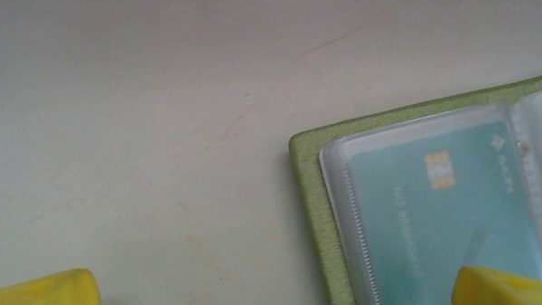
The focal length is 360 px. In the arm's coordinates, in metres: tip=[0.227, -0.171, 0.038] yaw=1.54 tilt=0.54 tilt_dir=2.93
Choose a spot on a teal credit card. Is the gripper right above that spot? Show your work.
Teal credit card: at (441, 227)
Spot straight below the gripper: (266, 266)
Offset right in the picture: about 0.053 m
Offset up in the picture: about 0.014 m
Picture right, in the arm's axes = (cos(yaw), sin(yaw)) = (cos(1.54), sin(1.54)) = (0.031, 1.000)
Picture up, in the arm's axes = (-sin(yaw), cos(yaw)) = (-1.000, 0.031)
Move = offset right * picture right + offset up * picture up = 0.053 * (0.031, 1.000) + 0.014 * (-1.000, 0.031) = (-0.012, 0.053) m
Target = tip + move = (0.227, -0.171) + (-0.012, 0.053) = (0.215, -0.118) m
Distance to move = sqrt((-0.012)^2 + 0.053^2) = 0.054 m
Lined up (within 0.02 m)? 0.054 >= 0.02, so no
